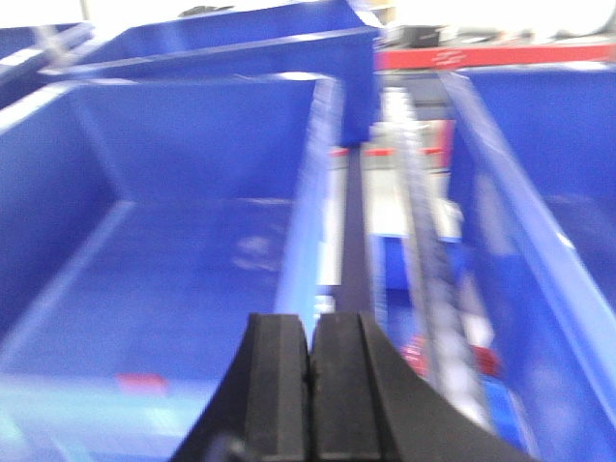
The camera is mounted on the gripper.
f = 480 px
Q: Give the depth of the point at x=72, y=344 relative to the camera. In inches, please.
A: 18.1 in
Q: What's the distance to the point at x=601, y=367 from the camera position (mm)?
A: 218 mm
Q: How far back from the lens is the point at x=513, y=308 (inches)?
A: 14.5 in
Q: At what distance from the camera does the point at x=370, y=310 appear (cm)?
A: 45.3 cm
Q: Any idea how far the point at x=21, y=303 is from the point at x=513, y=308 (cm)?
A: 47.1 cm
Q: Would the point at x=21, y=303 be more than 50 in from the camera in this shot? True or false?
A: false
